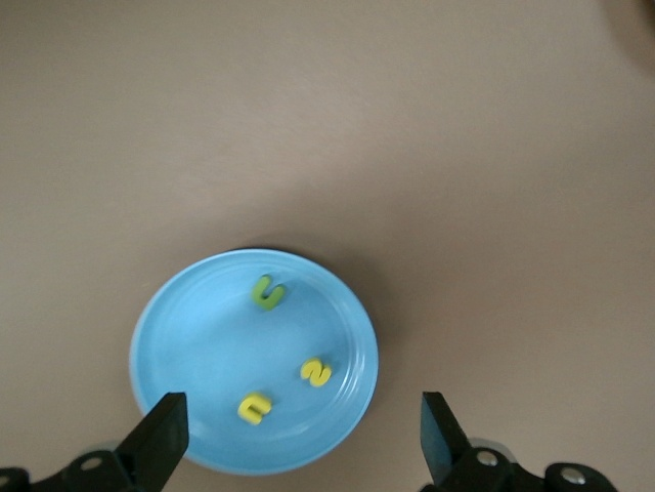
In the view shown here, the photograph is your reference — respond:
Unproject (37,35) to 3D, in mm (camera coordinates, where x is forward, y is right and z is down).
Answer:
(284, -211, -155)

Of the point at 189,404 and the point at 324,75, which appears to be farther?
the point at 189,404

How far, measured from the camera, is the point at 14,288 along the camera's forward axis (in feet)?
1.03

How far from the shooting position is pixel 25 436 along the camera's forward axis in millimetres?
336

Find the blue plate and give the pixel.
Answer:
(194, 349)

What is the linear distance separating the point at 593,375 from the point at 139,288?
420mm

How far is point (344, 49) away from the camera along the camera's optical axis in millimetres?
304

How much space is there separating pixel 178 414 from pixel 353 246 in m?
0.21

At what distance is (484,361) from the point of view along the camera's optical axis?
0.36 metres

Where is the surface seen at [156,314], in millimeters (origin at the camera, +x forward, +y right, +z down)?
(311, -138, 50)

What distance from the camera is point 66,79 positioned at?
290 millimetres

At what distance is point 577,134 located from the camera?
13.12 inches

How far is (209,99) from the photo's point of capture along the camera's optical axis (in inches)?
11.87

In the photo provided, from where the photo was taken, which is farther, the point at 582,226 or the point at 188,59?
the point at 582,226

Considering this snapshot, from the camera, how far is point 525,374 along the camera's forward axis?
0.37 metres

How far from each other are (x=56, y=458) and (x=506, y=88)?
0.49m

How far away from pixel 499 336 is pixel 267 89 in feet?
0.96

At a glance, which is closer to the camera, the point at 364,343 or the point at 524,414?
the point at 364,343
